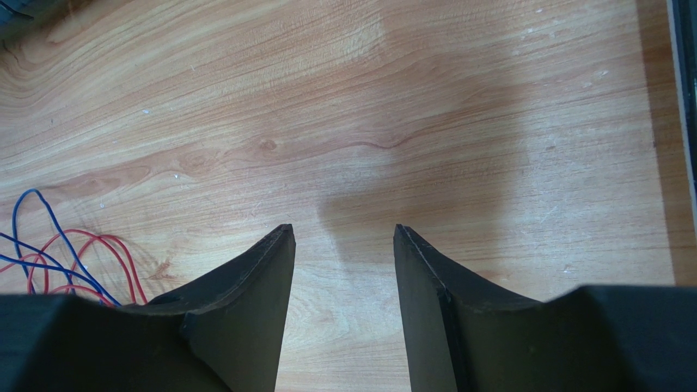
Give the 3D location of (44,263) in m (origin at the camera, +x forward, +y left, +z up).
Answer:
(0.257, 0.222, -0.051)

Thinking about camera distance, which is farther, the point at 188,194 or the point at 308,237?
the point at 188,194

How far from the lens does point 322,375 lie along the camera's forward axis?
0.18 meters

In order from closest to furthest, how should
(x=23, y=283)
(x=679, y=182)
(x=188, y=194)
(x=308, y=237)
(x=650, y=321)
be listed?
(x=650, y=321) → (x=679, y=182) → (x=308, y=237) → (x=188, y=194) → (x=23, y=283)

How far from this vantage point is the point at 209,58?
0.18 m

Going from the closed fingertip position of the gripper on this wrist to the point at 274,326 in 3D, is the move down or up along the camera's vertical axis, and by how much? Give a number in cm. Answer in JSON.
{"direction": "down", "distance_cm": 2.5}

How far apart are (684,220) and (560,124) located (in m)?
0.05

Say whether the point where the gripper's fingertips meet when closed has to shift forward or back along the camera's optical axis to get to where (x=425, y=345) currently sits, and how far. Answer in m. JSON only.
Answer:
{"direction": "back", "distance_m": 0.059}

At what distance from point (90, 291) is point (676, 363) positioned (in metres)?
0.27

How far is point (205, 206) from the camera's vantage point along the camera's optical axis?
19.3 centimetres

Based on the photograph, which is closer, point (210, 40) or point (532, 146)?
point (532, 146)

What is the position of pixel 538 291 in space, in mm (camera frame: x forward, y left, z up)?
(139, -78, -39)

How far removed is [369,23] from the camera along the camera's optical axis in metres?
0.14

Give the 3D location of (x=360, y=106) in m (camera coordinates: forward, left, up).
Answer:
(0.152, -0.007, 0.038)

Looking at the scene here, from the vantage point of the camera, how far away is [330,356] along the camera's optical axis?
0.18 m

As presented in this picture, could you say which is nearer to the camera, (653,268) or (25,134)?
(653,268)

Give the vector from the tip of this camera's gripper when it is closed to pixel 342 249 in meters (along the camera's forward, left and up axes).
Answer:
(0.018, 0.000, -0.009)

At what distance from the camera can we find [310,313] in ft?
0.59

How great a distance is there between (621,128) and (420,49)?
0.252ft

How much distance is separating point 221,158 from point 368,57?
3.59 inches

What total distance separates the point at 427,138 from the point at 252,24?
9.8 centimetres

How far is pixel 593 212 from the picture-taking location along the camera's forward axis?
0.13 m

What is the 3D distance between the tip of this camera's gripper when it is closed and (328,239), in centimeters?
2.2

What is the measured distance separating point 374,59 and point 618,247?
117 millimetres

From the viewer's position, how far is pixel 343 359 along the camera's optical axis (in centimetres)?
17.8

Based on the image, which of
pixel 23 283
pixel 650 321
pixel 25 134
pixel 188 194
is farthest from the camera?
pixel 23 283

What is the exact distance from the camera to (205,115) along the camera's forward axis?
7.19 inches
